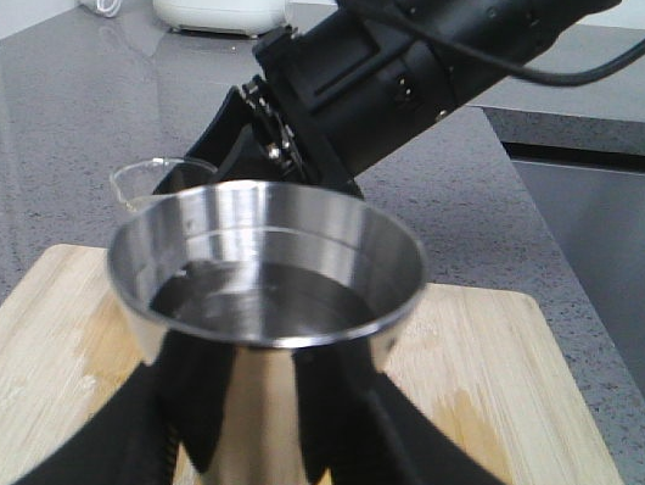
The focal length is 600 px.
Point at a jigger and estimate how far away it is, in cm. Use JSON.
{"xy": [268, 295], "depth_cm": 11.3}
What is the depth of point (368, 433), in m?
0.09
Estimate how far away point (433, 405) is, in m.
0.26
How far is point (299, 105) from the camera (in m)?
0.24
